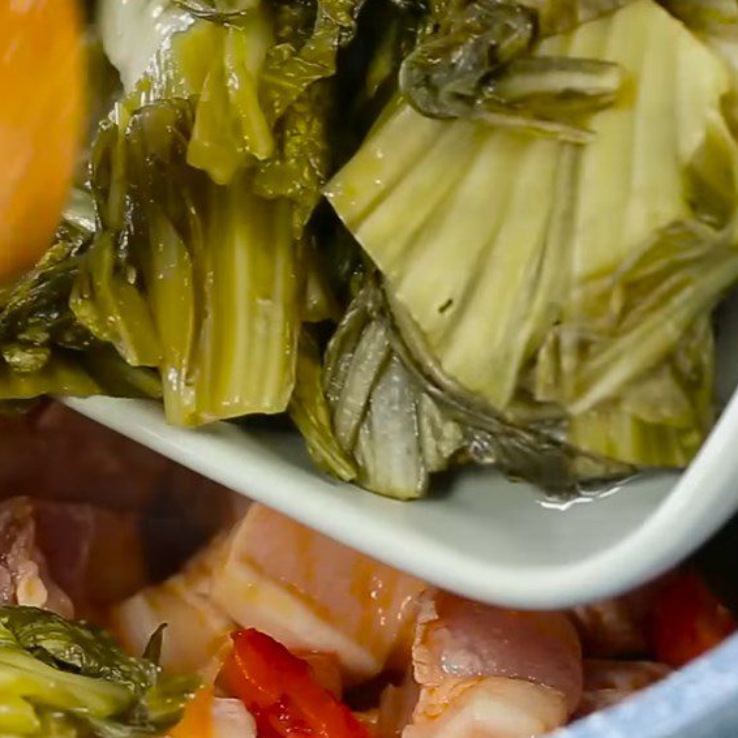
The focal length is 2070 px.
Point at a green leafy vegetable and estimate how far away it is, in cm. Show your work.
Location: (567, 234)
Edges: (473, 394), (681, 26)
Span in pixels = √((681 - 473)² + (394 - 26)²) = 423 px
Actual span ≈ 5.0 cm
Depth = focal length × actual span / span in pixels = 2070 × 5.0 / 423 = 24.5 cm
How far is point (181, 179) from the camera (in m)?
0.27
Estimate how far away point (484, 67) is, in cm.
24.3
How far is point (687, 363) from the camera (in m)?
0.25
